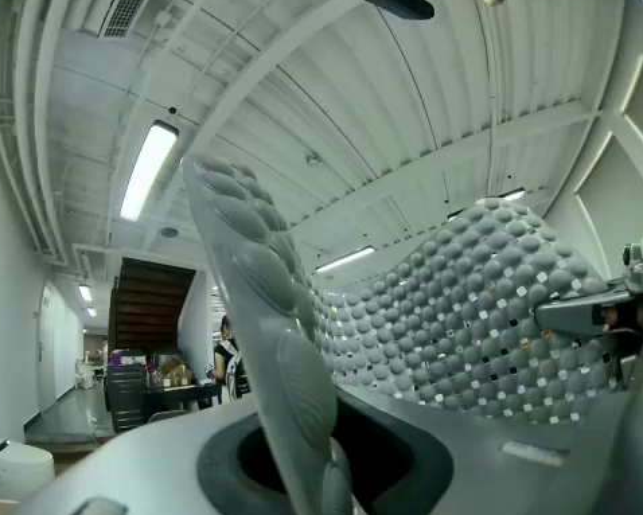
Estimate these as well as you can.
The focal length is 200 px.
* **3D dist the surface at [300, 174] to the surface at [330, 131]:** 0.57 meters
* **more distant: the surface at [384, 164] or the surface at [316, 147]:** the surface at [384, 164]
* **3D distance between the surface at [471, 279] and the surface at [316, 147]:** 1.94 meters
* **3D distance between the surface at [363, 133] and the surface at [358, 105]:** 0.30 meters
* **depth reading for the surface at [358, 105]:** 1.46 meters
* **the surface at [363, 133] distance from lens:** 1.73 meters
